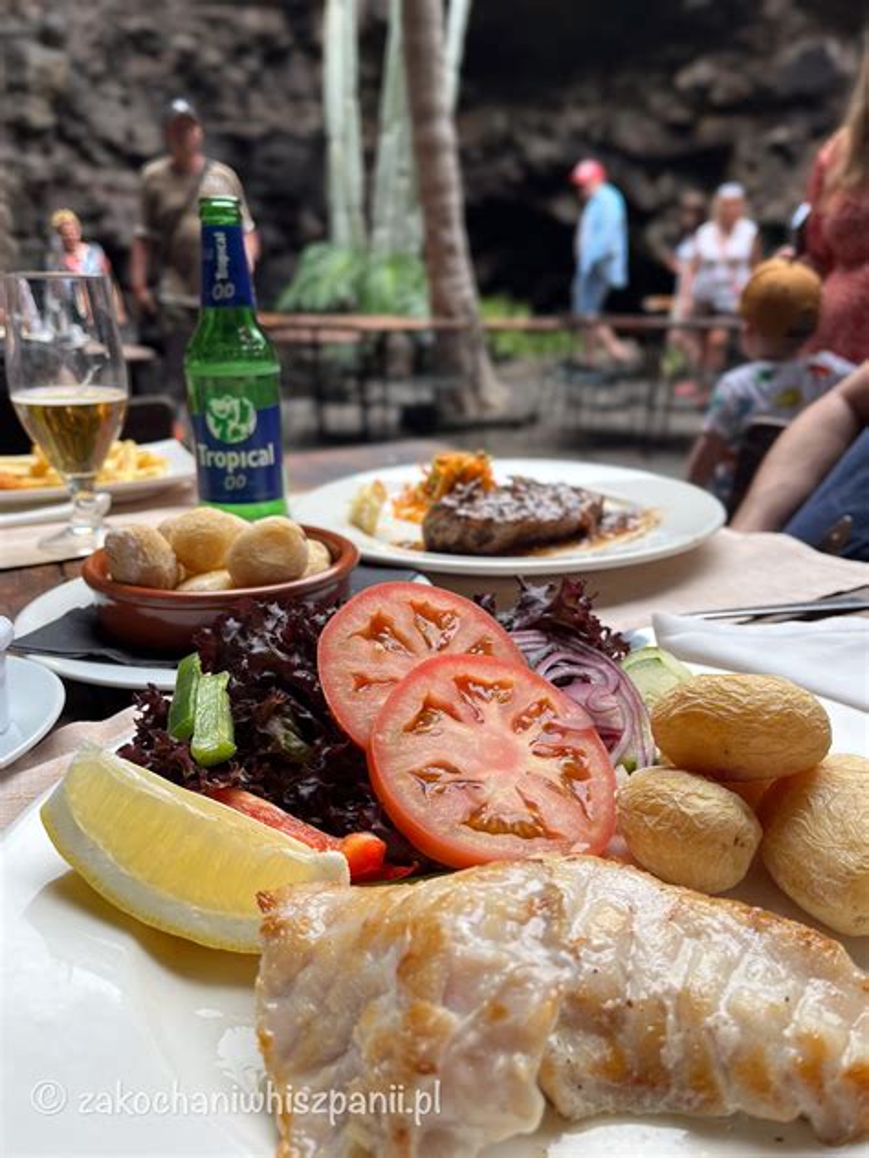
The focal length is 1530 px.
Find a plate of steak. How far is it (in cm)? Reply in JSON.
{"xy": [517, 517], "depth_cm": 99.8}
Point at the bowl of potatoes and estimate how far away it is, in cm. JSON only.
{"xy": [208, 574], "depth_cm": 82.1}
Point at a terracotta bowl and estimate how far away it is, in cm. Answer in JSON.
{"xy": [202, 607], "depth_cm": 78.9}
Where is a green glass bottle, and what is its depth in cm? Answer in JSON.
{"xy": [231, 376], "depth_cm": 93.9}
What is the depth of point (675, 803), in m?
0.631
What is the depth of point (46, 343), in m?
0.977
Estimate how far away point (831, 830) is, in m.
0.624
